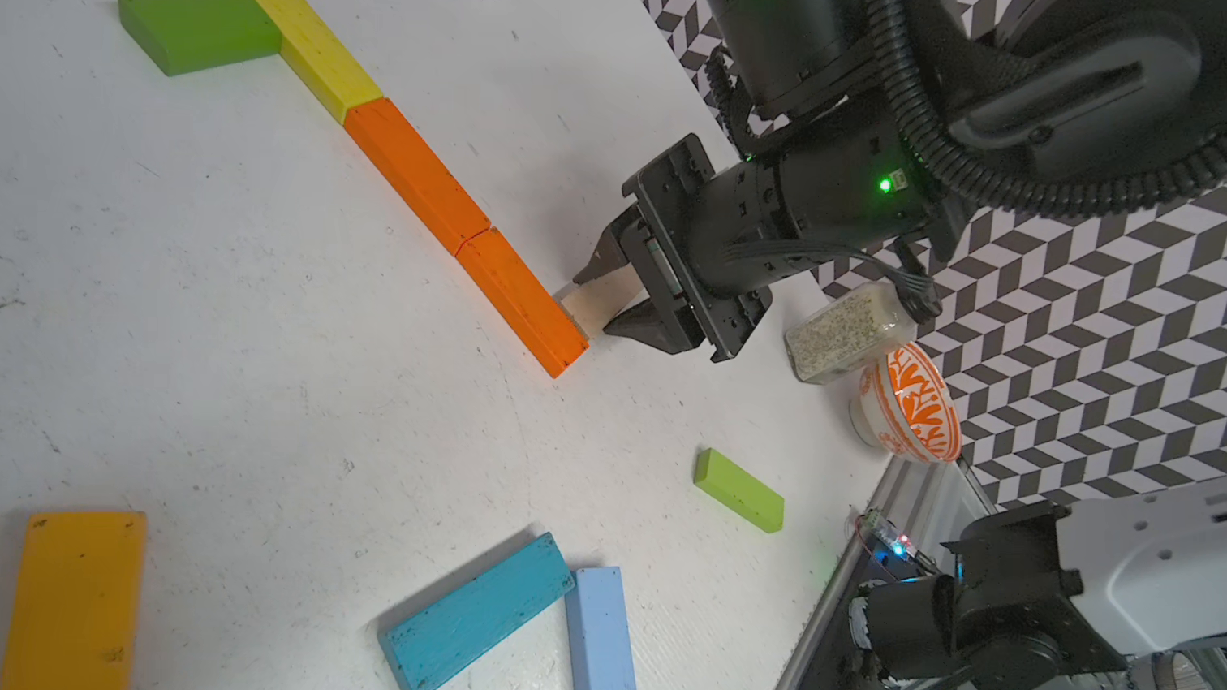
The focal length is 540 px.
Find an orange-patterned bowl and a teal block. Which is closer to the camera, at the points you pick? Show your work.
Orange-patterned bowl: pixel (901, 410), depth ≈ 44.9 cm
Teal block: pixel (446, 636), depth ≈ 23.3 cm
Compare the depths: 23.3 < 44.9
Closer to the camera: teal block
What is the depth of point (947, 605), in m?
0.34
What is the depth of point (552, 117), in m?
0.43
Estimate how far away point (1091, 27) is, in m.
0.15
